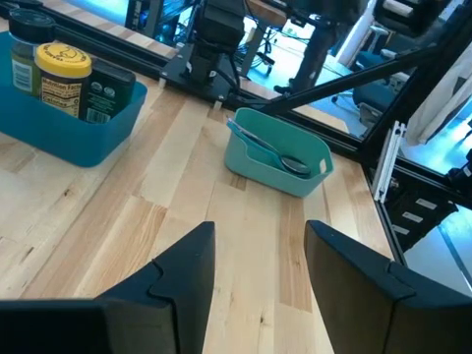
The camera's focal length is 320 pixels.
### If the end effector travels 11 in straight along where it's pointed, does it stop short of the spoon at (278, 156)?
Yes.

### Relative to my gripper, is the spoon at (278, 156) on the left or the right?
right

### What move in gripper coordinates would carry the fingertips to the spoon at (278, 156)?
2.1 in right, then 3.0 in down, then 14.6 in forward.

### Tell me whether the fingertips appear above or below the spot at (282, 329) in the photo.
Above.

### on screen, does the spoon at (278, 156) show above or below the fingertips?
Above.

